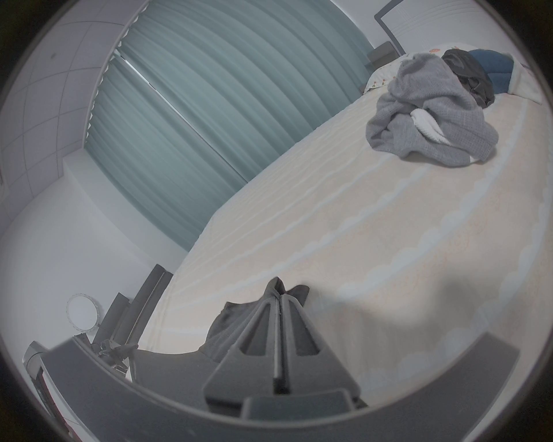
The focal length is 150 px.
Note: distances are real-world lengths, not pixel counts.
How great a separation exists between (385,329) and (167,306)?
74.6 centimetres

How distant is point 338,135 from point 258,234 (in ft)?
1.405

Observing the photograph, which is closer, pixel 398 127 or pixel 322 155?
pixel 398 127

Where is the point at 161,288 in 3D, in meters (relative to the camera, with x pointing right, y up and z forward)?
(-1.568, -0.925, 1.619)

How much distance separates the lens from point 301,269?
0.184 meters

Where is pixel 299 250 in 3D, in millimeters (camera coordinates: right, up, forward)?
(33, -43, 211)

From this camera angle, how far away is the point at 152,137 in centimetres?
122.8

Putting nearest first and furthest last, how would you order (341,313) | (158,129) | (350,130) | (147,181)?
(341,313)
(350,130)
(158,129)
(147,181)

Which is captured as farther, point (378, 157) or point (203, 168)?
point (203, 168)

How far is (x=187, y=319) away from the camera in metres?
0.296

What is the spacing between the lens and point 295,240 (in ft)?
0.765

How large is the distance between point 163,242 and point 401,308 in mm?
2676

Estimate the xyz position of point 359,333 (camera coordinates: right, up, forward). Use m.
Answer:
(0.066, -0.088, 0.090)

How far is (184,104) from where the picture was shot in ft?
3.488

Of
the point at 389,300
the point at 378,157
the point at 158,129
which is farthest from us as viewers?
the point at 158,129

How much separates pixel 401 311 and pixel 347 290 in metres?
0.052

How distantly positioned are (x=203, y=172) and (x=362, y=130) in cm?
155.0

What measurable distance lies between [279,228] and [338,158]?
218 mm

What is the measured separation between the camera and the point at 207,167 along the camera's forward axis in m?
1.436

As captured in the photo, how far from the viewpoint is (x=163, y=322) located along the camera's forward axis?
409 mm

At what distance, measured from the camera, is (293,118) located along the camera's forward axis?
44.21 inches

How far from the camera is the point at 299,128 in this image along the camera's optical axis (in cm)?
116.6

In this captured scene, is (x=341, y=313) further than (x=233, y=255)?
No
